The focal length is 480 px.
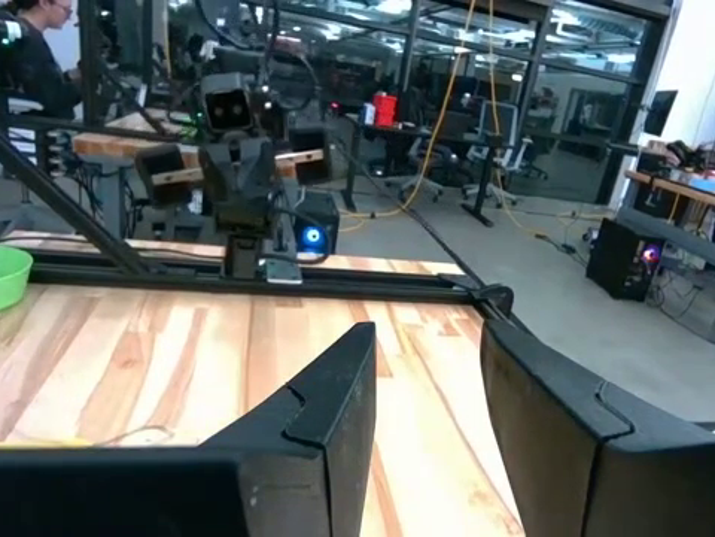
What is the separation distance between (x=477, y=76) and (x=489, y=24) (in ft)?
1.587

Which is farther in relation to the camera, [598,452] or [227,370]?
[227,370]

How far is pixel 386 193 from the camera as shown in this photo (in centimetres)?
485.8

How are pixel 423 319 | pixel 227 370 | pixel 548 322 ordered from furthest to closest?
pixel 548 322
pixel 423 319
pixel 227 370

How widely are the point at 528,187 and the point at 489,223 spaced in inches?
38.18

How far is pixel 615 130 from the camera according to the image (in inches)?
199.89

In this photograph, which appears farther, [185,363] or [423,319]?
[423,319]

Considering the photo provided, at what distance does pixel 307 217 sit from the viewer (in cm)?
246.0

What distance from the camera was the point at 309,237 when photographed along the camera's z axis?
2486mm

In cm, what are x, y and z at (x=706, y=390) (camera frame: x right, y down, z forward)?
(174.6, 60.8, 228.4)

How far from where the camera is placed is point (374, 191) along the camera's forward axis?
4.971 meters

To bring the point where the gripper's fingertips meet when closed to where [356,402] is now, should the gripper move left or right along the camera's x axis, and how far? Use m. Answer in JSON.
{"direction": "left", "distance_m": 0.019}

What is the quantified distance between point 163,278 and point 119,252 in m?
0.062

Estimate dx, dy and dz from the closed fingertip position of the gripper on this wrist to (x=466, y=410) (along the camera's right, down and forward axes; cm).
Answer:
(10.1, 13.7, 41.4)

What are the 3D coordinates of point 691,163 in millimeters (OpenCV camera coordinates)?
(2399, -754, 3281)

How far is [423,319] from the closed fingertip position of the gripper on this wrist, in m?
0.615

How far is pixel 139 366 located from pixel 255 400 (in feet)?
0.431

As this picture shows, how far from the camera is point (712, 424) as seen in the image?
202.1 centimetres

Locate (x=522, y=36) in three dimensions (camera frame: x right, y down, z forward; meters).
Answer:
(1.648, -2.317, 4.709)

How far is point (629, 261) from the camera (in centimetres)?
319.4

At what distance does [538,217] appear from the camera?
4987 mm

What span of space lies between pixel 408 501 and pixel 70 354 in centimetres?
37.9

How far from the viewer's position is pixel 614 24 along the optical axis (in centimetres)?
478.0

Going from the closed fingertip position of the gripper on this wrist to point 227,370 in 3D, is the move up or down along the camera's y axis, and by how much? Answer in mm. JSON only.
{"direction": "down", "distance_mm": 92}

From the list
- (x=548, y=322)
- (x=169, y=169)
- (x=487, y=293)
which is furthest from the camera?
(x=548, y=322)

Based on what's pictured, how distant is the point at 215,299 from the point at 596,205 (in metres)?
5.572

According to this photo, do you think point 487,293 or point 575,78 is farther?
point 575,78
